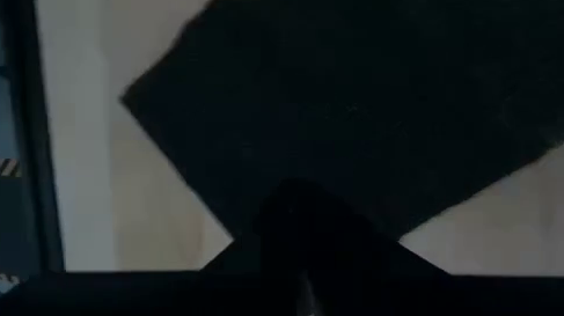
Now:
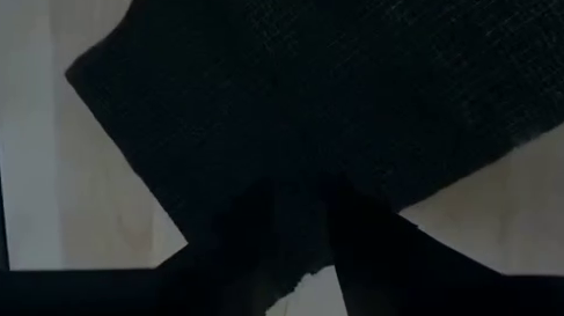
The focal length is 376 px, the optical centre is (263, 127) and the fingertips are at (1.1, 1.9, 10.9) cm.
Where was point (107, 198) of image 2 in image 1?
[158, 209]
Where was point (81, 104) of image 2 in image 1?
[136, 125]
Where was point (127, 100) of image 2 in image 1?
[181, 119]
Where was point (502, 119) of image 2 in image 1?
[537, 123]
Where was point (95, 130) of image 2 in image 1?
[149, 147]
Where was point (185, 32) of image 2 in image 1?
[236, 54]
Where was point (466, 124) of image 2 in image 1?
[502, 128]
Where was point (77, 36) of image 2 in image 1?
[127, 63]
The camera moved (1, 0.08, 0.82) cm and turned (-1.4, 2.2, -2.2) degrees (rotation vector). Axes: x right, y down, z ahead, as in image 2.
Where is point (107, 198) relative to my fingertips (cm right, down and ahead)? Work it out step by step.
Match in image 1: (158, 209)
Lens distortion: small
Without the rotation = (158, 209) rotated by (1.4, -2.2, 2.2) degrees = (140, 196)
Parallax in x = 140 - 107 = 33 px
Pixels from centre = 140 - 263 = -123 px
Depth = (focal length * move right - pixels from centre * move ahead) / parallax = (376 * 1 - (-123) * 0.82) / 33 = (376 - (-100.86)) / 33 = 476.86 / 33 = 14.5 cm
Right of the camera = (x - centre x) * depth / focal length = (107 - 263) * 14.5 / 376 = -6.0 cm
Down from the camera = (y - centre y) * depth / focal length = (198 - 127) * 14.5 / 376 = 2.7 cm
From the fingertips = (right, down, depth) - fingertips = (-6.0, 2.7, 14.5) - (1.1, 1.9, 10.9) = (-7.1, 0.8, 3.6) cm
Would the fingertips close on that exact spot? no
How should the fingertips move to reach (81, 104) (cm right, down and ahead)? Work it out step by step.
Match in image 1: (136, 125)
Lens distortion: small
Without the rotation = (136, 125) rotated by (1.4, -2.2, 2.2) degrees = (120, 110)
Parallax in x = 120 - 81 = 39 px
Pixels from centre = 120 - 263 = -143 px
Depth = (focal length * move right - pixels from centre * move ahead) / parallax = (376 * 1 - (-143) * 0.82) / 39 = (376 - (-117.26)) / 39 = 493.26 / 39 = 12.6 cm
Right of the camera = (x - centre x) * depth / focal length = (81 - 263) * 12.6 / 376 = -6.1 cm
Down from the camera = (y - centre y) * depth / focal length = (104 - 127) * 12.6 / 376 = -0.8 cm
From the fingertips = (right, down, depth) - fingertips = (-6.1, -0.8, 12.6) - (1.1, 1.9, 10.9) = (-7.2, -2.7, 1.7) cm
Would the fingertips close on that exact spot? no
